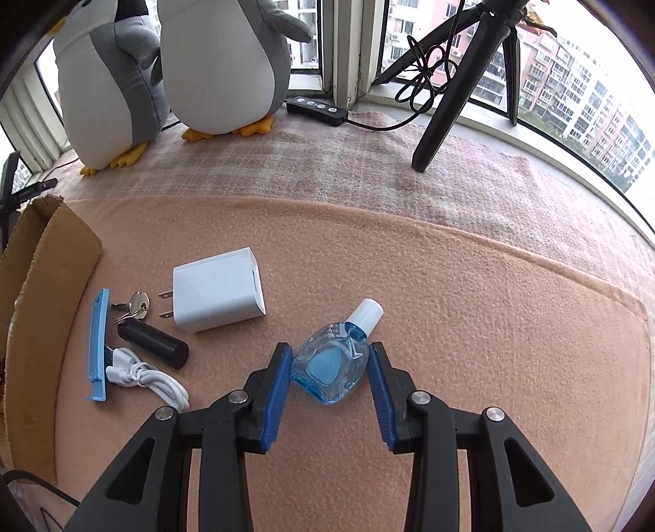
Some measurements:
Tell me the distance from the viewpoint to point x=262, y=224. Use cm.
About 15.9 centimetres.
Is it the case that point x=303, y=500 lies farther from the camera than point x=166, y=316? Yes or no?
No.
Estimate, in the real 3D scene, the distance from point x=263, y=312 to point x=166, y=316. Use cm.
About 6.6 centimetres.
